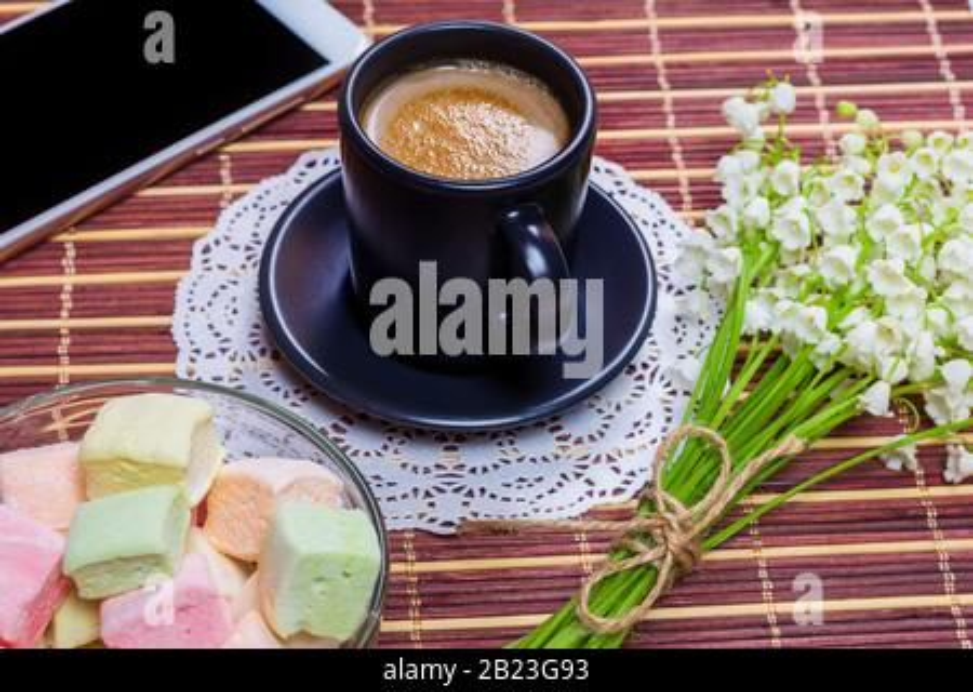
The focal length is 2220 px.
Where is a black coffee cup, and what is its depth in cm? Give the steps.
Location: (461, 208)
Opposite edges: (366, 316), (530, 35)
Size in the image = sqrt((530 - 366)^2 + (316 - 35)^2) = 325 px
Physical size ≈ 9.0 cm
Distance from the camera = focal length * physical size / size in the image = 2220 * 9.0 / 325 = 61.5 cm
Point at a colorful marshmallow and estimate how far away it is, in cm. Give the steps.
Location: (152, 446)
Opposite edges: (81, 453), (217, 442)
Size in the image = sqrt((217 - 81)^2 + (453 - 442)^2) = 136 px
Physical size ≈ 3.6 cm
Distance from the camera = focal length * physical size / size in the image = 2220 * 3.6 / 136 = 58.8 cm
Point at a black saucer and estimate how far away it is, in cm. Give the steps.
Location: (424, 392)
Opposite edges: (264, 314), (645, 331)
Size in the image = sqrt((645 - 264)^2 + (331 - 314)^2) = 381 px
Physical size ≈ 11.1 cm
Distance from the camera = focal length * physical size / size in the image = 2220 * 11.1 / 381 = 64.7 cm
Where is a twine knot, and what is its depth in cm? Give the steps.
Location: (662, 524)
Opposite edges: (580, 593), (796, 437)
Size in the image = sqrt((796 - 580)^2 + (593 - 437)^2) = 266 px
Physical size ≈ 7.3 cm
Distance from the camera = focal length * physical size / size in the image = 2220 * 7.3 / 266 = 60.9 cm
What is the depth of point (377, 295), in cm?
63.9
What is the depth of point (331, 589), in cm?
56.1
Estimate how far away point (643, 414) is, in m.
0.65
